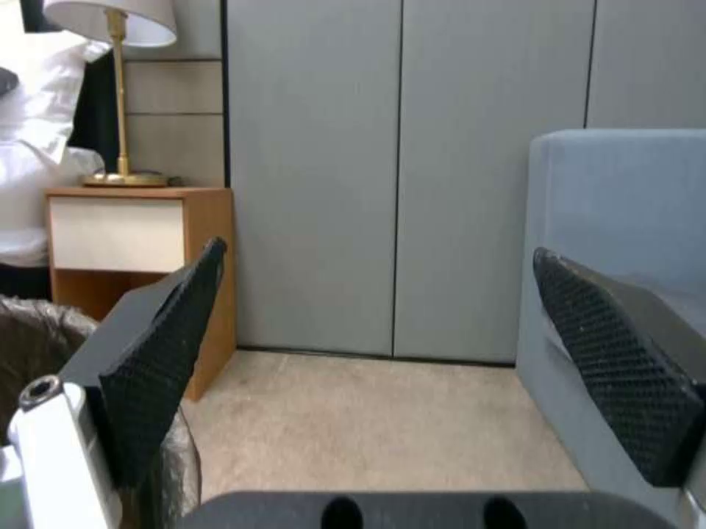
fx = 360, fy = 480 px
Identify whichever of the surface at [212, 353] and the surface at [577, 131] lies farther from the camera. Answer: the surface at [212, 353]
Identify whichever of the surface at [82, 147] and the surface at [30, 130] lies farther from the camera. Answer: the surface at [82, 147]
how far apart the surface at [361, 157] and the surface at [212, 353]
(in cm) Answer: 62.4cm
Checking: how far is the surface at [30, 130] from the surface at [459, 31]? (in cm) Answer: 117.4cm
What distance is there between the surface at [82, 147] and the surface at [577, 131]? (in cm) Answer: 146.8cm
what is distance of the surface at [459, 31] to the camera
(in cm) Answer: 102.8cm
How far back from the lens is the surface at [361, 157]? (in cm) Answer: 110.8cm
